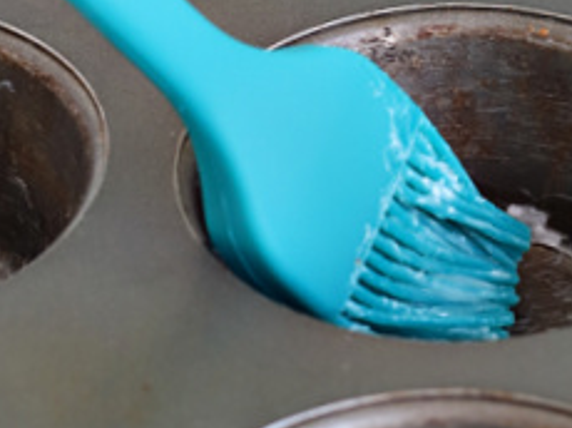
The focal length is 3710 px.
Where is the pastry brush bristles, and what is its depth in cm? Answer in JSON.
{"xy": [438, 255], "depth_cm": 48.0}
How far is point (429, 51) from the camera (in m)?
0.500
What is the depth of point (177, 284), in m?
0.461
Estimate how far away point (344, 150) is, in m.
0.468
